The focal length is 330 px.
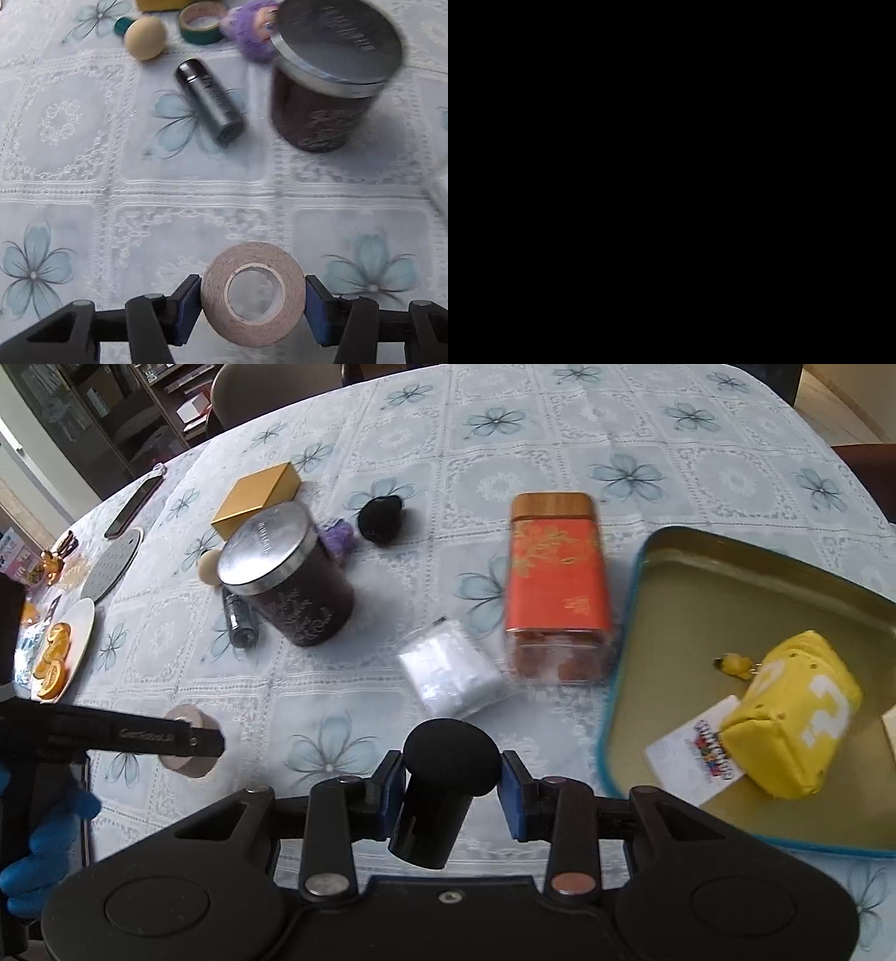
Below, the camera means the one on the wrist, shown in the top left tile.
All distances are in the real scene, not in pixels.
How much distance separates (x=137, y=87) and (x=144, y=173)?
0.081 meters

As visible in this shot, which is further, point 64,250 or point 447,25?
point 447,25

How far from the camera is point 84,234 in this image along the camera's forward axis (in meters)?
0.226

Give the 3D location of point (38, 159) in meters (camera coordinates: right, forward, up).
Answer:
(-0.160, 0.250, 0.021)

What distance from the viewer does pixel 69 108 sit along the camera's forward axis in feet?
0.874

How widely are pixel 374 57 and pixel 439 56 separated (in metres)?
0.193

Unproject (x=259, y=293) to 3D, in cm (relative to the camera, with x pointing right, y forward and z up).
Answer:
(2.2, 20.3, -7.2)

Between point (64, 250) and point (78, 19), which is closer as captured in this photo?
point (64, 250)

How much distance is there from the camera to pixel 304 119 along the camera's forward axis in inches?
7.83

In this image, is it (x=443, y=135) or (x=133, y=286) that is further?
(x=443, y=135)

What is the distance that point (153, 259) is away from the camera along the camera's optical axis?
8.55 inches

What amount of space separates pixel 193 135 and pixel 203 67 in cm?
5.3

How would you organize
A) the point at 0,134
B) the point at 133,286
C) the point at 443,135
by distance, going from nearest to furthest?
the point at 133,286
the point at 443,135
the point at 0,134

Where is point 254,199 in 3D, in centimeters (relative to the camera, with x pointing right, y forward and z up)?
(2.1, 22.8, -1.2)

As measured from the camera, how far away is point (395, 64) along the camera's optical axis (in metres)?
0.155

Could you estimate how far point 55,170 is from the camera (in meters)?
0.246

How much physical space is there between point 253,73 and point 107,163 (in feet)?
0.454

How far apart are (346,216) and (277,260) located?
10.2cm

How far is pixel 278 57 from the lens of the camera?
16.8 cm

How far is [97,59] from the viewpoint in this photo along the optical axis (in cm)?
28.3

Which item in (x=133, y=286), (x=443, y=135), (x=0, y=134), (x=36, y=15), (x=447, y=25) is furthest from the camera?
(x=36, y=15)

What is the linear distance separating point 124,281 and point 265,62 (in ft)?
0.679

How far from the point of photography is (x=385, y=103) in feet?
0.826
